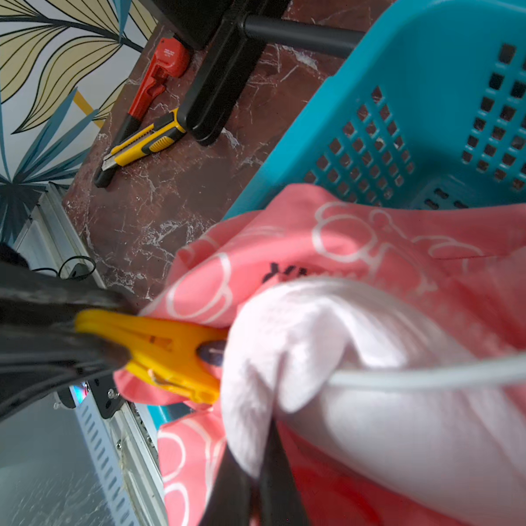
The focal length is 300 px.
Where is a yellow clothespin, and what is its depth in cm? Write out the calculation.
Location: (163, 344)
Edge pixels: (143, 380), (152, 318)
Size in the image = sqrt((152 - 143)^2 + (380 - 318)^2) = 63 px
True size: about 1.8 cm
Distance from the camera = focal length * true size / size in the image = 300 * 1.8 / 63 = 8.6 cm
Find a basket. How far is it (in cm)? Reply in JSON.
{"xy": [482, 103], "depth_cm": 15.8}
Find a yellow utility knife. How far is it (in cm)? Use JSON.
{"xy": [151, 139], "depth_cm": 37.6}
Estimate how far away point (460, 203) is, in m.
0.203
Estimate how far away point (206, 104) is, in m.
0.319
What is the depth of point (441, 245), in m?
0.148
